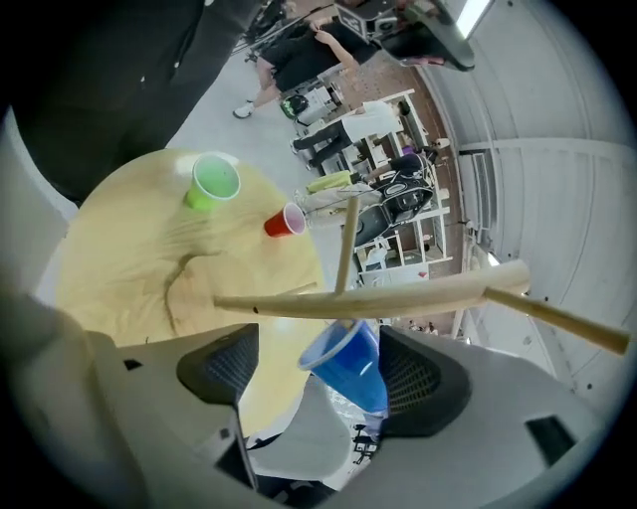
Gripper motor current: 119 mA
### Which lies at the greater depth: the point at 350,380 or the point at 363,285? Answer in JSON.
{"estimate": "point at 363,285"}

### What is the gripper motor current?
119 mA

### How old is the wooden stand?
Can't tell from the photo.

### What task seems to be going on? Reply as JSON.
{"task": "hanging cups on a wooden stand"}

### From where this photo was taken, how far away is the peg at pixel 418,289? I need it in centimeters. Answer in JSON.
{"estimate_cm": 10}

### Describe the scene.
A gripper is by a round, light wood table with a wooden stand that has pegs, and there are green, red and blue cups in view. Behind it is a large, busy room with people, shelves and equipment. The view is through a round, wide-angle lens.

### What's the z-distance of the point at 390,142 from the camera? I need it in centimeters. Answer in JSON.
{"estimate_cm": 233}

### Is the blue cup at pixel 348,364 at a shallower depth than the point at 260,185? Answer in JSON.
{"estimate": true}

